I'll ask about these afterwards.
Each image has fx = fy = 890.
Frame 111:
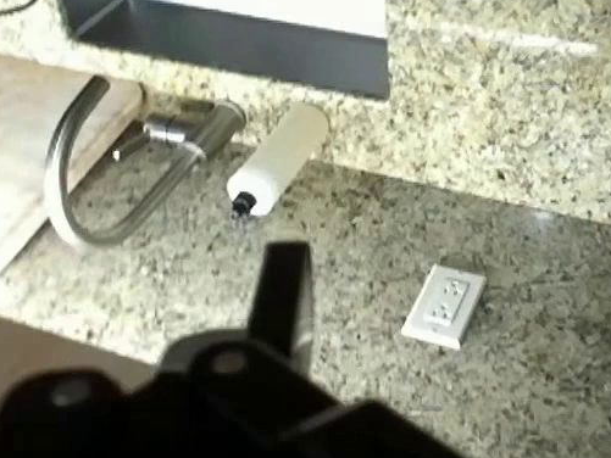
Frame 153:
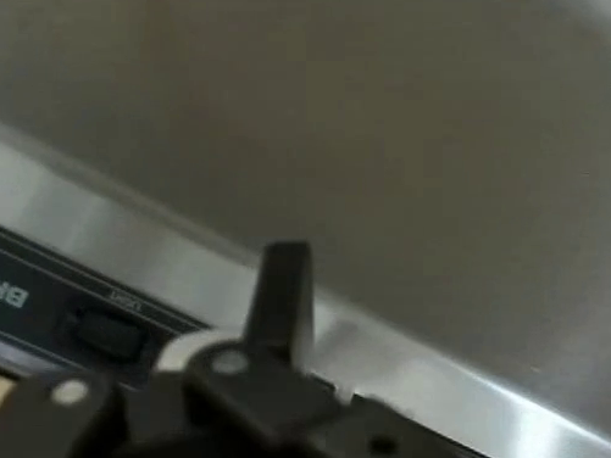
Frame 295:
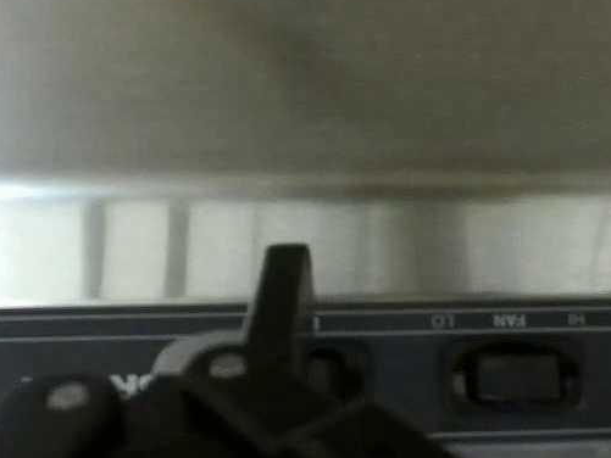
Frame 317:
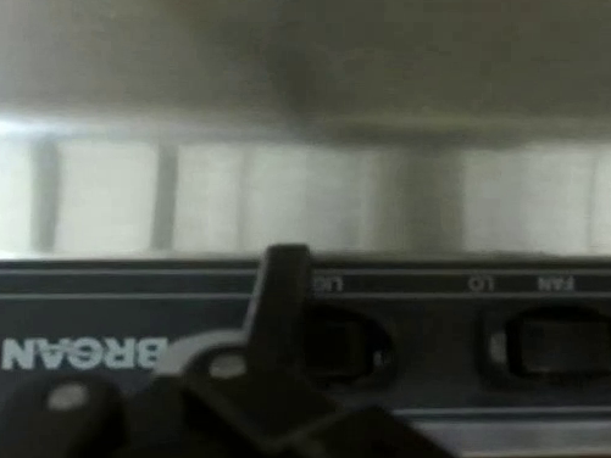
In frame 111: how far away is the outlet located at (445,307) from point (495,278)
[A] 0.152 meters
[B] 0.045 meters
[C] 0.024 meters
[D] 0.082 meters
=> D
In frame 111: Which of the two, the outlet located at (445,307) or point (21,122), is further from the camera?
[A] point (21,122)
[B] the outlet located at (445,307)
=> A
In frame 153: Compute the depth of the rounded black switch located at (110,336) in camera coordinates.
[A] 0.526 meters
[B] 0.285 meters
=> B
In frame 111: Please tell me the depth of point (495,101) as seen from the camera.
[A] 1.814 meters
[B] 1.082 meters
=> B
